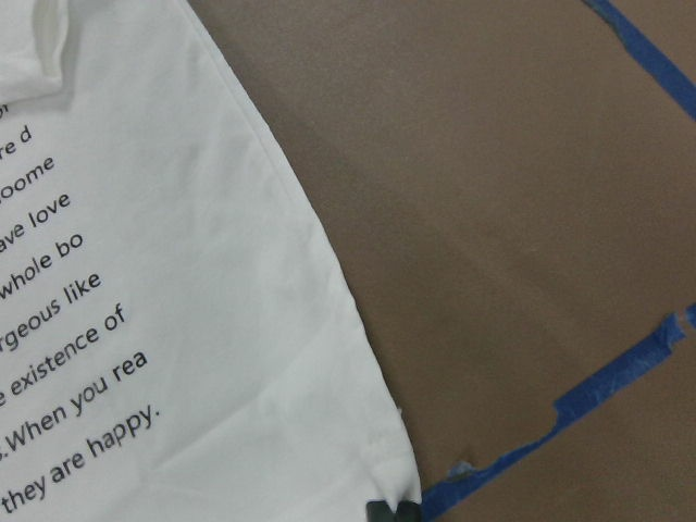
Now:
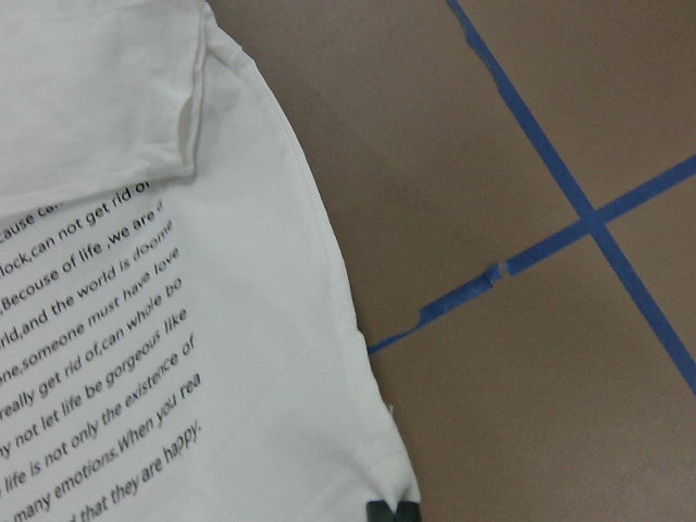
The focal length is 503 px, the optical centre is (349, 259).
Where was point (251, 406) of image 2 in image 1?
out of view
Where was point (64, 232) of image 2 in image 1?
out of view
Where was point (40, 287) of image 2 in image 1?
out of view
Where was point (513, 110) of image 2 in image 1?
[655, 72]
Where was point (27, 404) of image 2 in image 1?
out of view
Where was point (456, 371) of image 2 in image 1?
[632, 501]
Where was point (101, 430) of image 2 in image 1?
out of view
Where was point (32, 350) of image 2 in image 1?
out of view
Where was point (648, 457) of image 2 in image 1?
out of view
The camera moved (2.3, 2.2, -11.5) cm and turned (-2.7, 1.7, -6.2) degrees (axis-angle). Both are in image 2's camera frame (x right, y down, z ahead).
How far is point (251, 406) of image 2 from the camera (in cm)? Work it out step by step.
Match in image 1: out of view, so can't triangulate
Depth ≈ 27.4 cm
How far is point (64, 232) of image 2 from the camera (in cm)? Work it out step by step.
Match in image 1: out of view, so can't triangulate
Depth ≈ 31.5 cm
